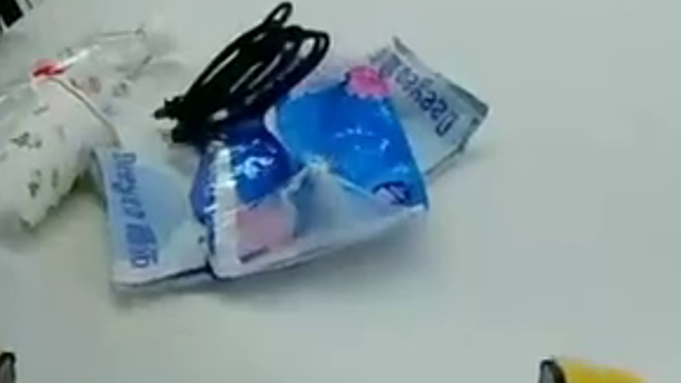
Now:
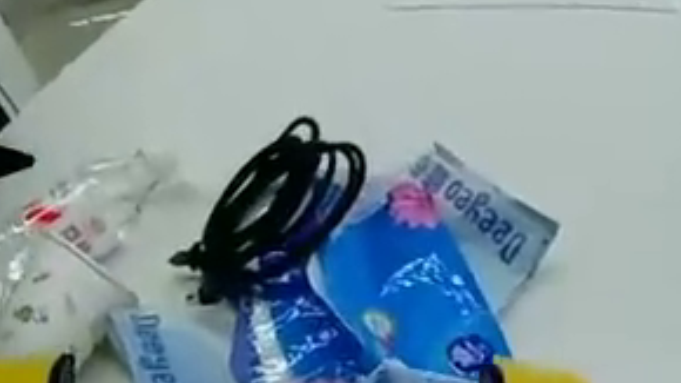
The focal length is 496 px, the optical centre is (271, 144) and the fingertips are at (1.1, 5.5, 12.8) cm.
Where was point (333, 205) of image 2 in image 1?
[294, 69]
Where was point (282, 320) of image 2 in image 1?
[239, 158]
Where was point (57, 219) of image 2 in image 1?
[61, 74]
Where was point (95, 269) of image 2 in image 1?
[88, 106]
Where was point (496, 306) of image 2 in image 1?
[424, 166]
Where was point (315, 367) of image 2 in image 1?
[260, 196]
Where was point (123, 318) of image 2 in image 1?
[105, 154]
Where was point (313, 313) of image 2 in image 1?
[265, 151]
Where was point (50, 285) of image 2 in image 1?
[47, 117]
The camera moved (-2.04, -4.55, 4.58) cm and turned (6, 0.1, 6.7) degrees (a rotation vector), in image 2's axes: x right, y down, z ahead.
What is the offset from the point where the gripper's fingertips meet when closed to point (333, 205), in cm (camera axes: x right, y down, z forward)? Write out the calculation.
Same point in image 1: (294, 69)
Lens distortion: small
With the camera's turn undone = (294, 69) rotated by (-6, -0.1, -6.7) degrees = (287, 119)
Parallax in y = 119 - 205 = -86 px
Pixels from centre = 119 - 144 = -25 px
Depth = (focal length * move down - pixels from centre * move ahead) / parallax = (496 * (-4.55) - (-25) * 4.58) / (-86) = (-2256.8 - (-114.5)) / (-86) = -2142.3 / (-86) = 24.9 cm
Right of the camera = (x - centre x) * depth / focal length = (333 - 271) * 24.9 / 496 = 3.1 cm
Down from the camera = (y - centre y) * depth / focal length = (205 - 144) * 24.9 / 496 = 3.1 cm
From the fingertips = (right, down, depth) - fingertips = (3.1, 3.1, 24.9) - (1.1, 5.5, 12.8) = (2.0, -2.4, 12.1) cm
Between the fingers? no
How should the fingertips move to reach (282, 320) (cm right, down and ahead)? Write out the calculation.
Same point in image 1: (239, 158)
Lens distortion: too large to triangulate
Estimated depth ~ 22.4 cm
Right of the camera ~ 0.6 cm
Down from the camera ~ 8.3 cm
From the fingertips = (right, down, depth) - fingertips = (0.6, 8.3, 22.4) - (1.1, 5.5, 12.8) = (-0.5, 2.8, 9.6) cm
Between the fingers? no
